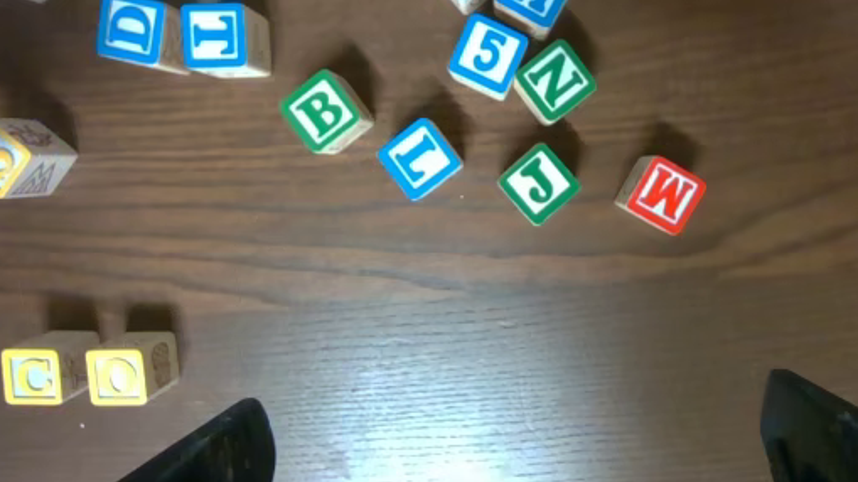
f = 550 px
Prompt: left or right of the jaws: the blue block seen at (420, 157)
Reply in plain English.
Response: Looks like left.

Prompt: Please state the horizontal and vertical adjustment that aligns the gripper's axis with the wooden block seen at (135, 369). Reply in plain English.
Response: Shift 18.9 cm left and 11.1 cm down.

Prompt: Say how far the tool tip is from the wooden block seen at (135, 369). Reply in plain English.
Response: Around 26.7 cm, I'd say.

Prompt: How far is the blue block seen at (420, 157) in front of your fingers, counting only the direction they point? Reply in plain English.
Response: Still 18.5 cm.

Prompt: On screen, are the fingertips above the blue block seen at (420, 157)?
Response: No.

